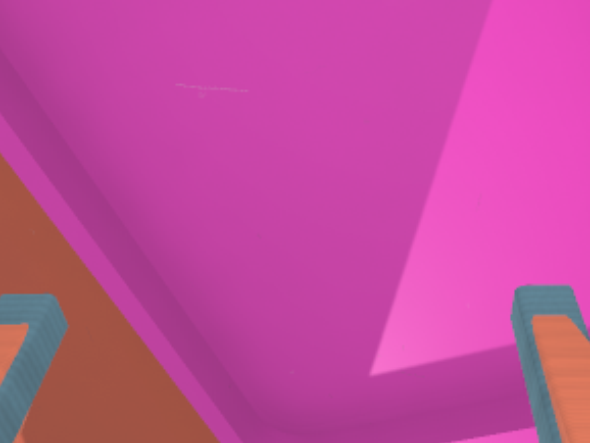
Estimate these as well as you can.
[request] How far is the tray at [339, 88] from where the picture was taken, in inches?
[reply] 5.2
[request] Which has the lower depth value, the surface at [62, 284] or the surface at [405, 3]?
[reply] surface at [405, 3]
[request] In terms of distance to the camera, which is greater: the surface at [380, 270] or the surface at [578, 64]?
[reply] surface at [380, 270]
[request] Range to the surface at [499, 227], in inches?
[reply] 5.6
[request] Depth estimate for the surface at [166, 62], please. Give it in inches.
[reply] 5.3
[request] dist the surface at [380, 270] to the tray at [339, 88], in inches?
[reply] 1.9
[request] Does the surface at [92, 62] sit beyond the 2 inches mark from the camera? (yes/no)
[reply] yes
